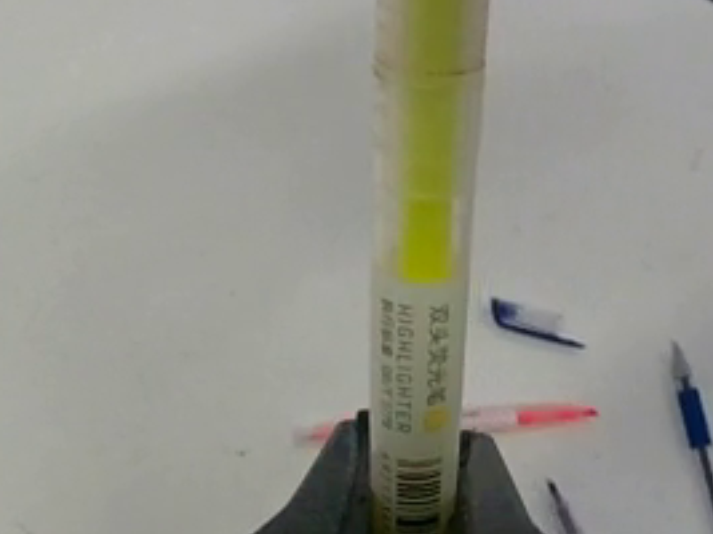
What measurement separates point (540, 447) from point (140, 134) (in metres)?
0.223

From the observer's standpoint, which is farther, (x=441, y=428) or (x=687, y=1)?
(x=687, y=1)

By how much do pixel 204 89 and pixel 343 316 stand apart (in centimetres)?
12.1

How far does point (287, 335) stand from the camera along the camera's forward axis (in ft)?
1.470

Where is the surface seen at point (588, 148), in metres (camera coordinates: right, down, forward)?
(0.123, -0.063, 0.548)

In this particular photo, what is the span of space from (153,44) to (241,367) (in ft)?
0.509

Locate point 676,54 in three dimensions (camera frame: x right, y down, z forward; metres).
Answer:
(0.188, -0.124, 0.602)

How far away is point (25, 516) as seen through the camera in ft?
1.266

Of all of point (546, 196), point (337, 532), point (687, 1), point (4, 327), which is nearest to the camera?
point (337, 532)

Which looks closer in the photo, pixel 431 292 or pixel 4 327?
pixel 431 292

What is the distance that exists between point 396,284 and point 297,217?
0.369m

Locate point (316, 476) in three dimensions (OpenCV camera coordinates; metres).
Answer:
(-0.004, 0.024, 0.119)

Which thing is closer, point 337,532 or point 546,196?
point 337,532

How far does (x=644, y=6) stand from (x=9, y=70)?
0.355 m

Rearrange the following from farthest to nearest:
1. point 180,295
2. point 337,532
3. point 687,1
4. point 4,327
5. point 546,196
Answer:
point 687,1 → point 546,196 → point 180,295 → point 4,327 → point 337,532

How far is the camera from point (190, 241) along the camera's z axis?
452 millimetres

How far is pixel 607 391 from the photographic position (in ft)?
1.604

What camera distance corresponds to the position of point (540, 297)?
49.9 cm

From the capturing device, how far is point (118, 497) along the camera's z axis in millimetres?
398

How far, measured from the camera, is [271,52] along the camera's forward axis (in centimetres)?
50.5

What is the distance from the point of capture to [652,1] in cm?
61.3

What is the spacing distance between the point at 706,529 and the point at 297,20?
31.3cm

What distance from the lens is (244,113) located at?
0.487 m
